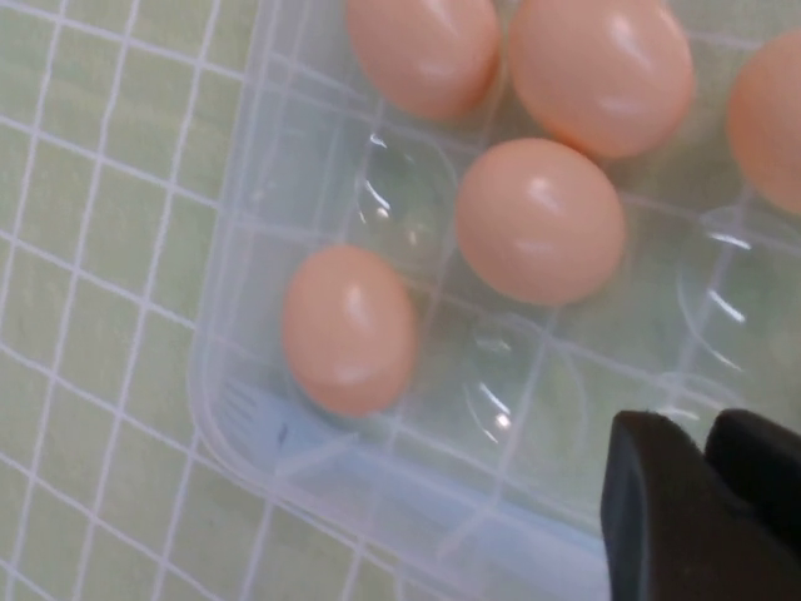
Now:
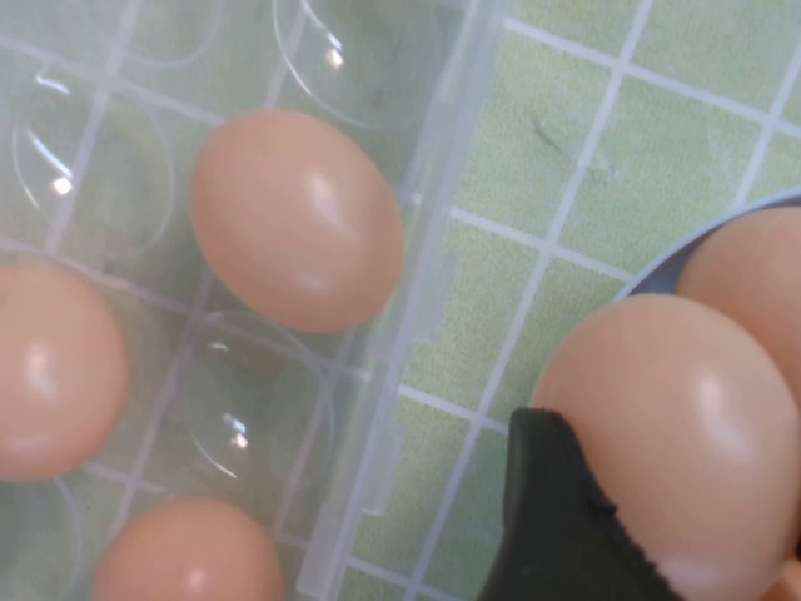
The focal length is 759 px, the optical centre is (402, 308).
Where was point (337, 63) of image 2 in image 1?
out of view
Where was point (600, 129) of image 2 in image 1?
out of view
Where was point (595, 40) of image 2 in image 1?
out of view
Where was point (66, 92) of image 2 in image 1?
out of view
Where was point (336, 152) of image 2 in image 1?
out of view
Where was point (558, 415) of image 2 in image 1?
on the gripper
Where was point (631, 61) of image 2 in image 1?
out of view
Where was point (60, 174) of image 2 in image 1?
out of view
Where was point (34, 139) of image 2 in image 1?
out of view
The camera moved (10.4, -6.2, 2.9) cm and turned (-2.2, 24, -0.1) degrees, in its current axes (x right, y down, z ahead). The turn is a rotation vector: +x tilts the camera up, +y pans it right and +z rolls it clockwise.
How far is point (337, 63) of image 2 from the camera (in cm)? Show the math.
In image 1: out of view, so can't triangulate
Estimated depth ≈ 18.9 cm
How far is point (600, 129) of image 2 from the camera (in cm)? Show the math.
In image 1: out of view, so can't triangulate
Estimated depth ≈ 18.9 cm
